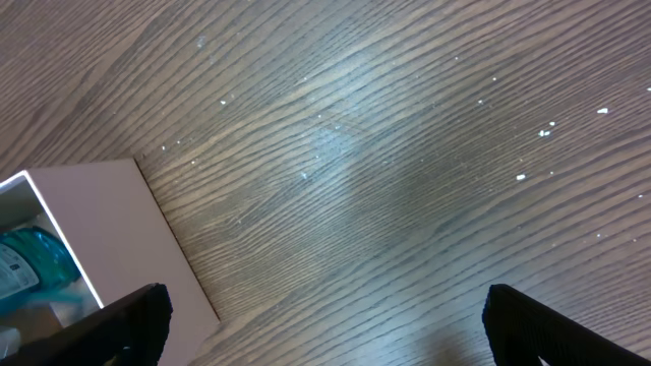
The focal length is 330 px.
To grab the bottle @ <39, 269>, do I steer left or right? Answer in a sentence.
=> It's left for the bottle @ <39, 269>.
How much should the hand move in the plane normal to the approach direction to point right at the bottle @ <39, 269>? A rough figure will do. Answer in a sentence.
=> Go 276 mm left and 138 mm down.
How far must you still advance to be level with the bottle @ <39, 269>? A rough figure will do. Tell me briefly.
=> 179 mm more.
